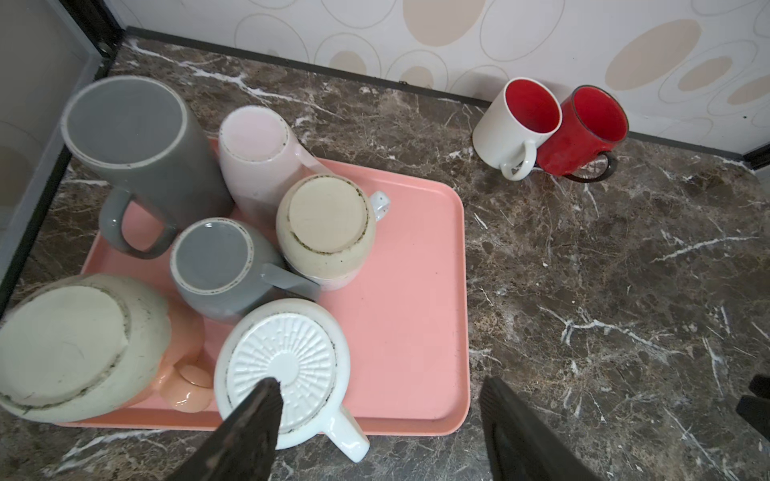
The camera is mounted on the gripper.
Q: Could you estimate how far the cream mug near (x=327, y=217) is from the camera? Tell me briefly.
A: The cream mug near (x=327, y=217) sits about 21.9 cm away.
Q: In the wrist image, what vertical offset does the white mug near (x=263, y=156) have from the end effector's pointing axis? Tell me briefly.
A: It's 4.8 cm up.
Q: Tool tip moves 30 cm along its heading. Still short of the white mug near (x=263, y=156) afterwards?
A: no
Q: Is the white mug near (x=263, y=156) to your left, gripper-wise?
A: yes
Q: Which side of the fingers is the cream mug near (x=327, y=217) on, and how far over? Tell me briefly.
A: 4.2 cm left, more or less.
Q: how much up/down does the arm need to go, in the gripper's own frame, to face the grey mug near (x=132, y=132) straight on
Tell me briefly.
A: You need 6.7 cm up.
Q: left or right to line up w/ the pink tray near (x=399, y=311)? Tell me briefly.
A: The pink tray? right.
Q: Which way must you shift to be aligned with the grey mug near (x=132, y=132): left or right? Tell me briefly.
A: That's left.
